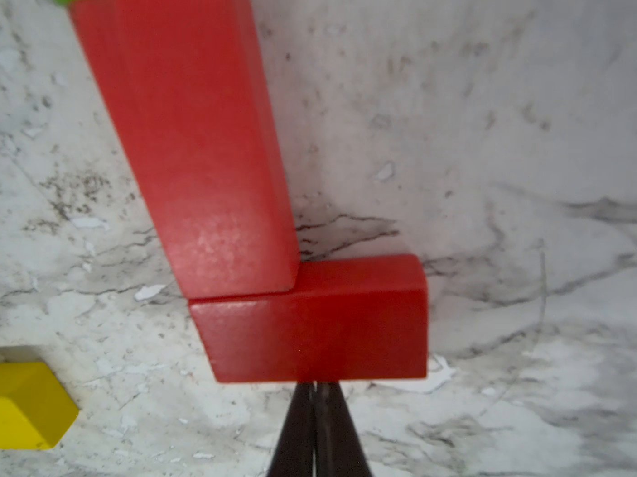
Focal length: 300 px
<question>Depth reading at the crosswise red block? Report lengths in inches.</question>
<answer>The depth is 2.9 inches.</answer>
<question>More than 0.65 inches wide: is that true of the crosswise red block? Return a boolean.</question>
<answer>True</answer>
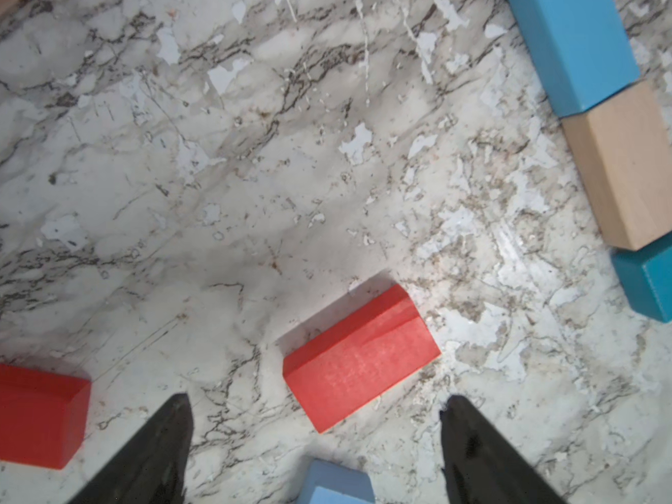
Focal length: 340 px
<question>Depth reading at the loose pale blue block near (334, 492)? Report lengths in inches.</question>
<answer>The depth is 5.7 inches.</answer>
